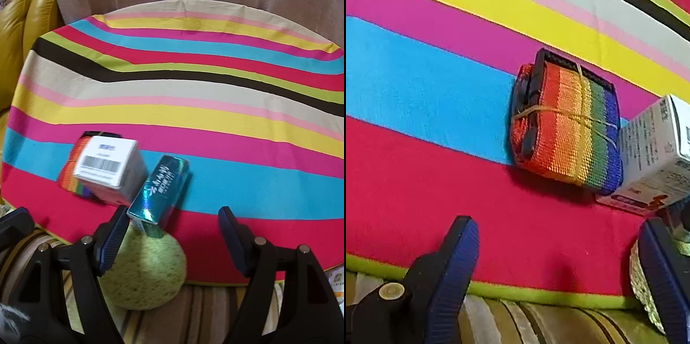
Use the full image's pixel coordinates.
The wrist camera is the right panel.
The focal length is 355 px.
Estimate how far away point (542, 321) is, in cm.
13.9
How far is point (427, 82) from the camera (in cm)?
18.5
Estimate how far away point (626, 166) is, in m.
0.185
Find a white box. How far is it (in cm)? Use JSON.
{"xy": [668, 153], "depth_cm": 16.0}
